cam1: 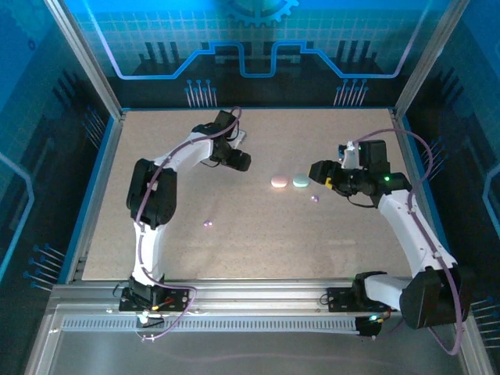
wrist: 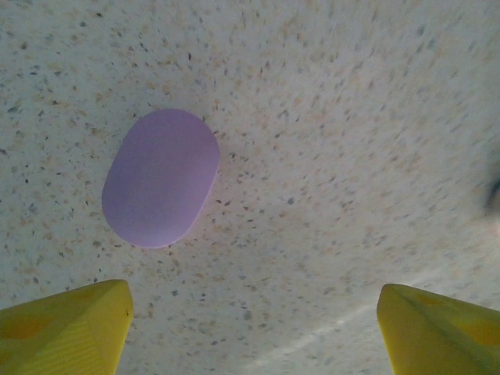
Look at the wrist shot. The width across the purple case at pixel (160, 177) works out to 1.6 inches.
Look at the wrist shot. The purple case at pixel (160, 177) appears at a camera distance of 4.8 inches.
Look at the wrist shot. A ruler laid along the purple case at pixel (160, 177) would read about 2.3 inches.
